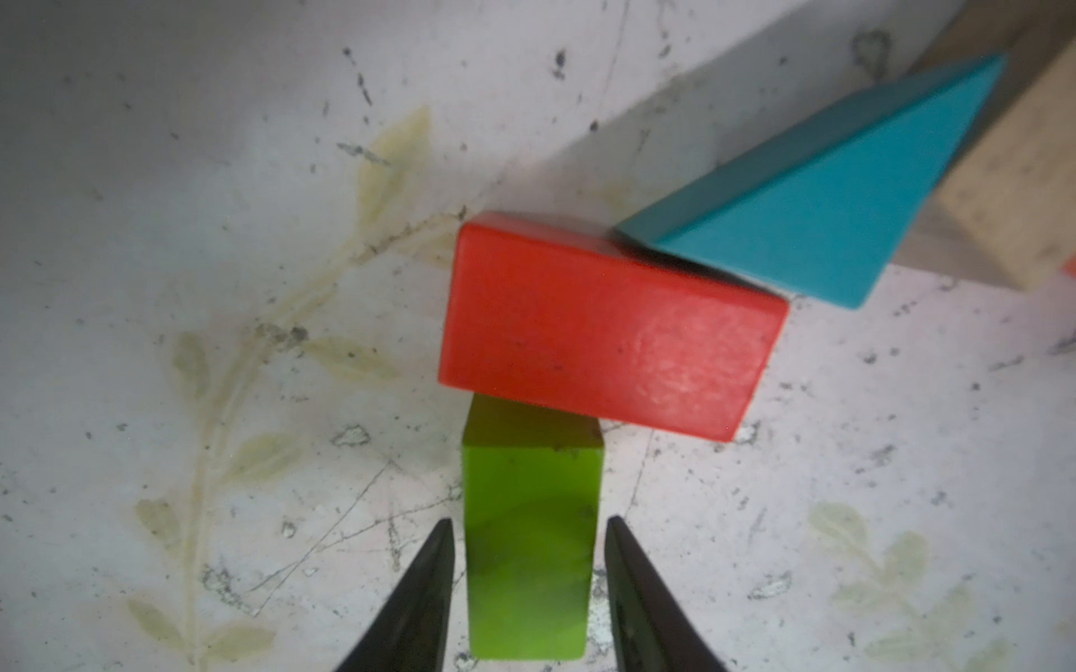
**What's the range from the camera to the red block at pixel (580, 330), in centimetres?**
approx. 6.7cm

**Along its longest axis, how long is the red block at pixel (580, 330), in centimetres?**
approx. 5.8cm

**Quick one: is the red block at pixel (580, 330) under 5cm wide? (yes/no)**
yes

**Could you work out the distance between the red block at pixel (580, 330) and the green block at pixel (532, 449), in centimetres?**
approx. 2.6cm

